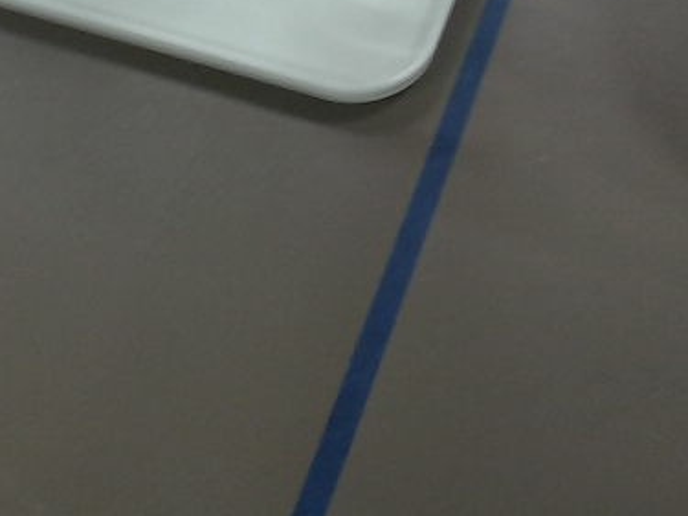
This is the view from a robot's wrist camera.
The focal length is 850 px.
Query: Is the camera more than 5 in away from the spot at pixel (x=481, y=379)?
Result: yes
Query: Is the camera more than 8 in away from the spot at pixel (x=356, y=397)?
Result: yes
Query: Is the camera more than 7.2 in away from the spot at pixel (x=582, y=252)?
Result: yes
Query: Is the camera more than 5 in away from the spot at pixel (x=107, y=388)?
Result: yes
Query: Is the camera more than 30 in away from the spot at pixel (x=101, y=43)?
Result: no
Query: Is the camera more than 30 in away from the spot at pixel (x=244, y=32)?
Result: no
